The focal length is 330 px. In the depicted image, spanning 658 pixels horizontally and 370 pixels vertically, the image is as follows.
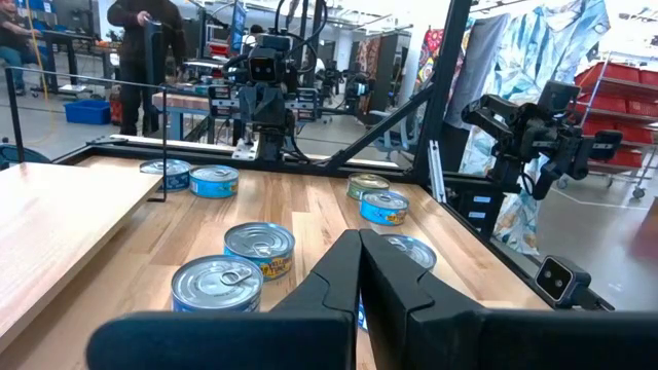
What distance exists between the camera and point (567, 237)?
2725 millimetres

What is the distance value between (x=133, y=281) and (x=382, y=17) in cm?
427.8

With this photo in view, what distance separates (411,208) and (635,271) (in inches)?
105.77

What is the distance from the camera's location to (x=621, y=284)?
2164 mm

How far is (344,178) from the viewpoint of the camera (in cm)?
77.5

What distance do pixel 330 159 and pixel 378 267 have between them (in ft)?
2.281

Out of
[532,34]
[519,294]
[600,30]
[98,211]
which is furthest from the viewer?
[532,34]

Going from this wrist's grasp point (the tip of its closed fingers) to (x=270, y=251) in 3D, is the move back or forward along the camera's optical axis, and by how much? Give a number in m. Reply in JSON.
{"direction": "forward", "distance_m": 0.277}

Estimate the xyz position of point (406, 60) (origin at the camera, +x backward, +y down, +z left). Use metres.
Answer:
(-4.027, -1.550, -0.915)

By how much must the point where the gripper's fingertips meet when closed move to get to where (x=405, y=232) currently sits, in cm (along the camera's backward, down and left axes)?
(-44.2, 5.5, -11.3)

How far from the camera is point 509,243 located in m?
2.299

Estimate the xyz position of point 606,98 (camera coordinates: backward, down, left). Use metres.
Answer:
(-3.040, -0.829, -2.537)

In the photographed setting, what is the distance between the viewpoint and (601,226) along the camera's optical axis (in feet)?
10.091

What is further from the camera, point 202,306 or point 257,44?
point 257,44

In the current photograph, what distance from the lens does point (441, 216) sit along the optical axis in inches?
25.31

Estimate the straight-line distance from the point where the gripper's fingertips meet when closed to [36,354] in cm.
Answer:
30.2

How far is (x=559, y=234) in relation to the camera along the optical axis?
9.101ft

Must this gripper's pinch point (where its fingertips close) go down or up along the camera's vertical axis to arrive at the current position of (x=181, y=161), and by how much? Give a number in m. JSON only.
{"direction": "up", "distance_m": 0.068}

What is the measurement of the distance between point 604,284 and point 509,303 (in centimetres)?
237.0

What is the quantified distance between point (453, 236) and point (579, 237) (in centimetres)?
290.2

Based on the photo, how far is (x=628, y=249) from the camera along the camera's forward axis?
8.810ft

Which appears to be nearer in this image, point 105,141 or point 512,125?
point 105,141

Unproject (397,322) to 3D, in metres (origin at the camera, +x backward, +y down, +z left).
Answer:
(-0.066, 0.027, -0.013)

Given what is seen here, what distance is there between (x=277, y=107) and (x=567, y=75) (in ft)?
7.585

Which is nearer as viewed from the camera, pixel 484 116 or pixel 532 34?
pixel 484 116

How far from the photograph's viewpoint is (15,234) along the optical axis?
324 mm

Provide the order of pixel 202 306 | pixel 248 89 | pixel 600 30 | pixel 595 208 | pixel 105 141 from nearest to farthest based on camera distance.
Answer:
pixel 202 306
pixel 248 89
pixel 105 141
pixel 600 30
pixel 595 208
